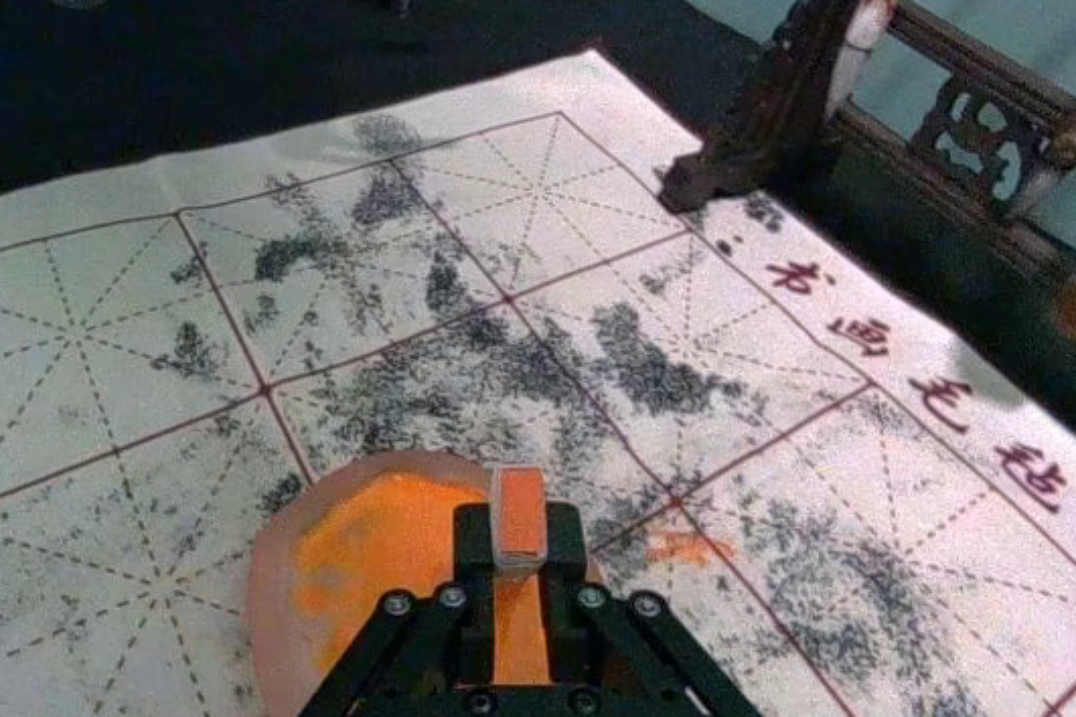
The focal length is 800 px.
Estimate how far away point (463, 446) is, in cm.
26.3
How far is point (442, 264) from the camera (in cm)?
32.2
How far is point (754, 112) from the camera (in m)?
0.340
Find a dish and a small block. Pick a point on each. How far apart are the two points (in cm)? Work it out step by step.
Dish: pixel (317, 580), depth ≈ 21.3 cm
Small block: pixel (517, 517), depth ≈ 15.3 cm
Gap in the image plane ≈ 6.2 cm
Depth gap = 21.3 − 15.3 = 6.0 cm
Distance = √(gap in the image plane² + depth gap²) = √(6.2² + 6.0²) = 8.6 cm
